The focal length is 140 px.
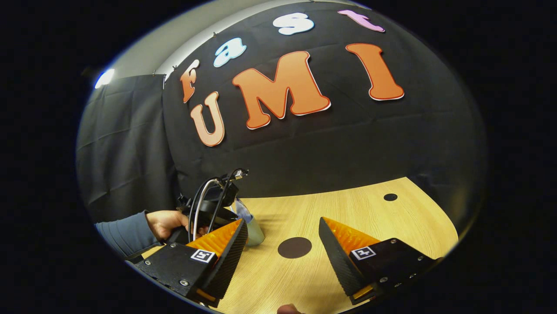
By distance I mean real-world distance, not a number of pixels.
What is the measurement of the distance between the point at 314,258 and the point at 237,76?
2.652ft

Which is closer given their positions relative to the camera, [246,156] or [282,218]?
[282,218]

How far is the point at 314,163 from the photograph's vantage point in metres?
0.542

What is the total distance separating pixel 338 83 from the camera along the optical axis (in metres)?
0.382

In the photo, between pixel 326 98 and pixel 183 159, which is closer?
pixel 326 98

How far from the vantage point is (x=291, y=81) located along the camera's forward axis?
44.2 centimetres

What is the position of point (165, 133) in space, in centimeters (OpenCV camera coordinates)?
(-84.9, -23.5, 75.1)

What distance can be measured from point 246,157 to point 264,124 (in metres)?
0.209

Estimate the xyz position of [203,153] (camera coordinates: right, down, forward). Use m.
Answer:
(-0.475, -0.059, 0.772)

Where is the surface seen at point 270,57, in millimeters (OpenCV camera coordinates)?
(-38, -503, 435)

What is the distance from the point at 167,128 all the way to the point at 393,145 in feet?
4.409

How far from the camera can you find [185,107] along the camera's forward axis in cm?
73.0

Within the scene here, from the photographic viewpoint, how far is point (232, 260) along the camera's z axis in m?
0.078

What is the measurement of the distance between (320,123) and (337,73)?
0.233 metres

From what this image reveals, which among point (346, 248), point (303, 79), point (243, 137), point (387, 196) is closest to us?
point (346, 248)

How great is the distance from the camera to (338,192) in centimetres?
53.5

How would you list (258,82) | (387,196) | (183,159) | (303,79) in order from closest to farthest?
(387,196), (303,79), (258,82), (183,159)

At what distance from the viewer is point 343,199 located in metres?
0.472

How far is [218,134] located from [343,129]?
594mm

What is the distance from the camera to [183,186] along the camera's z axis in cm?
81.8

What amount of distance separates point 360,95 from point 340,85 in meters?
0.079

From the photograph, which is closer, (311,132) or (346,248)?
(346,248)

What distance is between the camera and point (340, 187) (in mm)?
541
